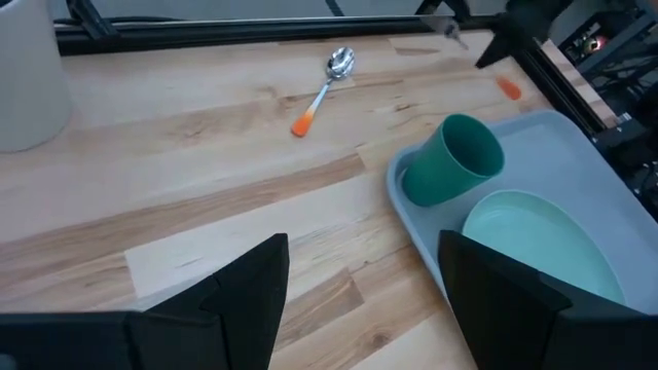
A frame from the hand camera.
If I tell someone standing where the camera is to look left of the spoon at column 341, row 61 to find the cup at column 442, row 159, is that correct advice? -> No.
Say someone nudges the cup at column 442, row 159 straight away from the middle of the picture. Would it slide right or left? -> Right.
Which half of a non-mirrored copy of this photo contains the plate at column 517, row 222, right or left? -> Right.
